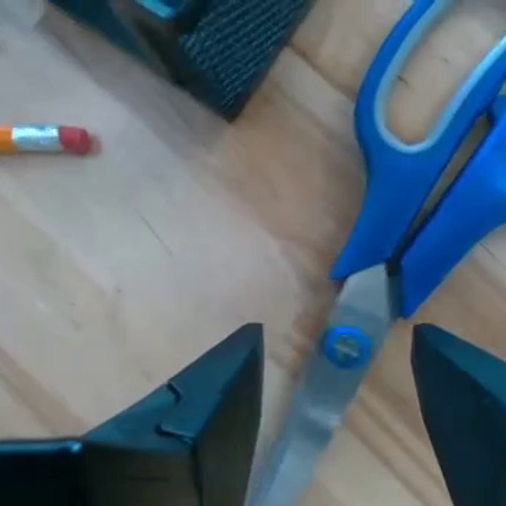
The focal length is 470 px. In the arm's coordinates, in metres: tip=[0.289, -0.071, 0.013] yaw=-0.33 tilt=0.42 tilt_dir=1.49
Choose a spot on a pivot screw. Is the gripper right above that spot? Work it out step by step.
Pivot screw: at (344, 345)
Going straight down, the gripper lands at: (346, 333)
Gap right in the image ≈ -0.001 m
Gap up in the image ≈ -0.003 m
Image right, in the arm's axes = (cos(yaw), sin(yaw)) = (cos(-0.33), sin(-0.33)) = (0.946, -0.324)
Image up, in the arm's axes = (-sin(yaw), cos(yaw)) = (0.324, 0.946)
Move = gap right · image right + gap up · image up = -0.001 · (0.946, -0.324) + (-0.003) · (0.324, 0.946) = (-0.002, -0.003) m
Target = tip + move = (0.289, -0.071) + (-0.002, -0.003) = (0.287, -0.074) m
Length of the move = √((-0.002)² + (-0.003)²) = 0.004 m
Lined up (within 0.02 m)? 0.004 < 0.02, so yes
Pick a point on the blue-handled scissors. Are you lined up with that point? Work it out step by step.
Blue-handled scissors: at (492, 183)
Going straight down, the gripper lands at: (346, 333)
Gap right in the image ≈ 0.037 m
Gap up in the image ≈ 0.039 m
Image right, in the arm's axes = (cos(yaw), sin(yaw)) = (cos(-0.33), sin(-0.33)) = (0.946, -0.324)
Image up, in the arm's axes = (-sin(yaw), cos(yaw)) = (0.324, 0.946)
Move = gap right · image right + gap up · image up = 0.037 · (0.946, -0.324) + 0.039 · (0.324, 0.946) = (0.048, 0.025) m
Target = tip + move = (0.289, -0.071) + (0.048, 0.025) = (0.337, -0.046) m
Length of the move = √(0.048² + 0.025²) = 0.054 m
Lined up (within 0.02 m)? 0.054 ≥ 0.02, so no
